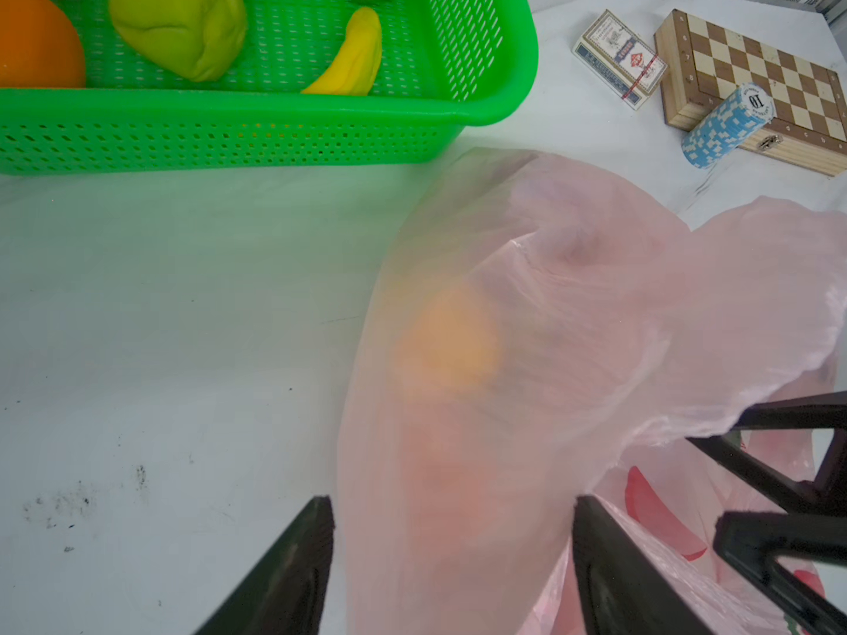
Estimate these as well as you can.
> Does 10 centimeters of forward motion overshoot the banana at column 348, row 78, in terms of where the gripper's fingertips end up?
No
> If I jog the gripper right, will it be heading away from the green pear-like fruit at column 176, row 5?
Yes
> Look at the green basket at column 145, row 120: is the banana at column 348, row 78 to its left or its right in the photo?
Right
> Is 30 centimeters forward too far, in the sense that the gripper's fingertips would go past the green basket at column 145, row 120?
Yes
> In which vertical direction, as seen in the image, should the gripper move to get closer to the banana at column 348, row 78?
Up
